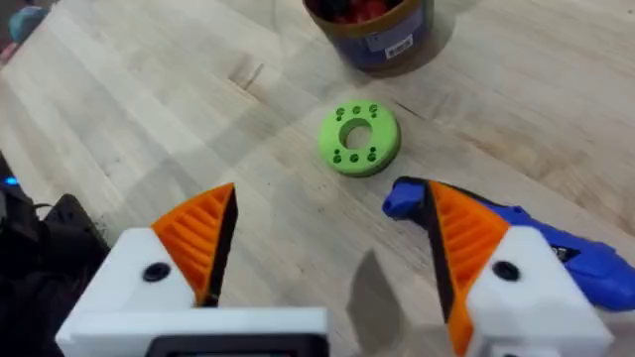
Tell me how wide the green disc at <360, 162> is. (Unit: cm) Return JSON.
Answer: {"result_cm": 8.8}
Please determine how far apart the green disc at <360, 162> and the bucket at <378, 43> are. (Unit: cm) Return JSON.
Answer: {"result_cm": 12.2}
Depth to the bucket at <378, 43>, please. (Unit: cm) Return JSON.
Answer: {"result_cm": 36.8}
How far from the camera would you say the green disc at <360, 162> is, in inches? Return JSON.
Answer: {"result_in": 15.1}
